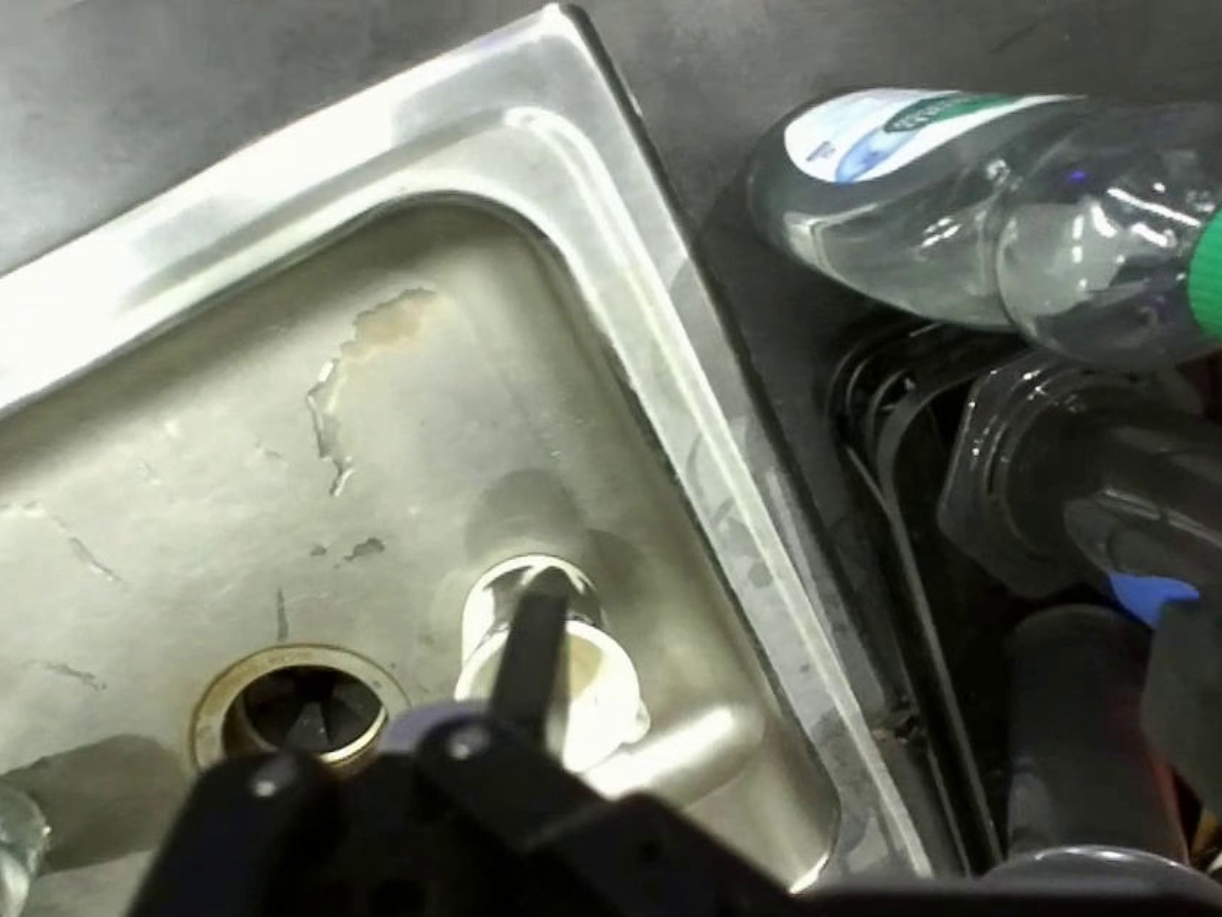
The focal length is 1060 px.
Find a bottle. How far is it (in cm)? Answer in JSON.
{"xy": [1107, 226], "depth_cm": 21.5}
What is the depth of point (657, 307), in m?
0.379
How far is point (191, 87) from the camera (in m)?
0.330
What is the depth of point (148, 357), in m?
0.461
